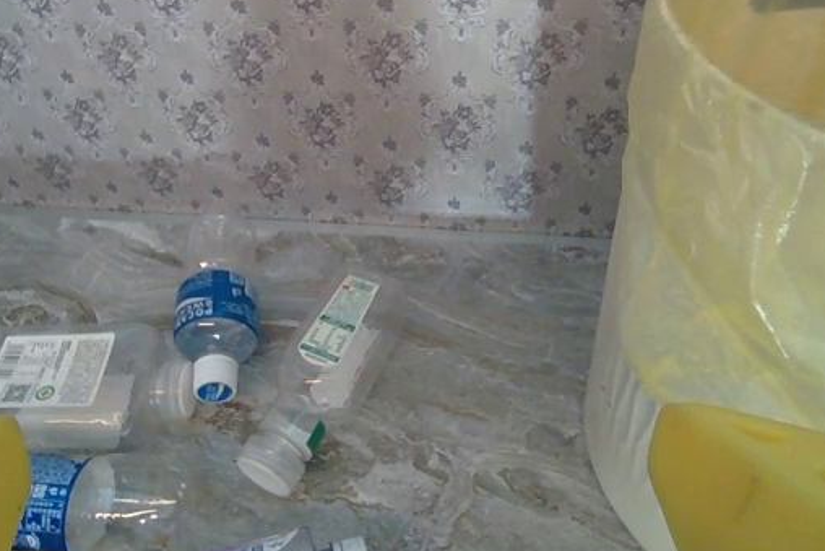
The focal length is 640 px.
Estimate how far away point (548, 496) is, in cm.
39.6
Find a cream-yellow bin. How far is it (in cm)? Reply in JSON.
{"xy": [725, 312], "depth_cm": 21.3}
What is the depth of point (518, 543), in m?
0.377
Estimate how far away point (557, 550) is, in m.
0.372
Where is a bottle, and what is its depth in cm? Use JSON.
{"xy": [216, 312], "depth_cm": 45.5}
